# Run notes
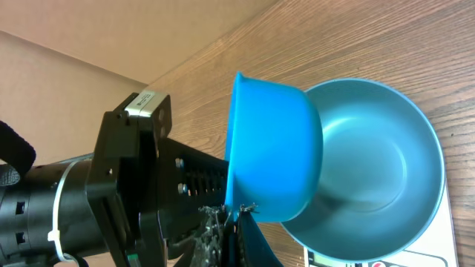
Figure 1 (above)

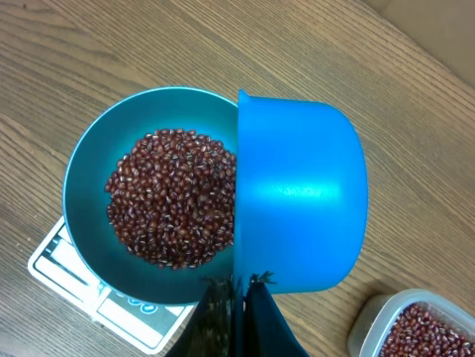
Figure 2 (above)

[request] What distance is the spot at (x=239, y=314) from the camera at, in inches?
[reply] It's roughly 3.0 inches from the lens.
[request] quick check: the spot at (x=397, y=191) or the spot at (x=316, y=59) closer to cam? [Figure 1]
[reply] The spot at (x=397, y=191) is the nearer one.
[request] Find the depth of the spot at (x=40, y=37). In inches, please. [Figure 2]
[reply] Roughly 13.5 inches.
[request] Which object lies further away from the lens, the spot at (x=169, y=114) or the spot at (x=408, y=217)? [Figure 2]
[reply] It would be the spot at (x=408, y=217).
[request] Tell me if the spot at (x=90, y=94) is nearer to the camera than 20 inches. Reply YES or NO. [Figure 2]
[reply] YES
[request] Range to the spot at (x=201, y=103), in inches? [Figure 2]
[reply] Roughly 10.6 inches from the viewpoint.
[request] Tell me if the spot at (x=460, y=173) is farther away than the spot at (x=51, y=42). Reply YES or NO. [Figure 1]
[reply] NO
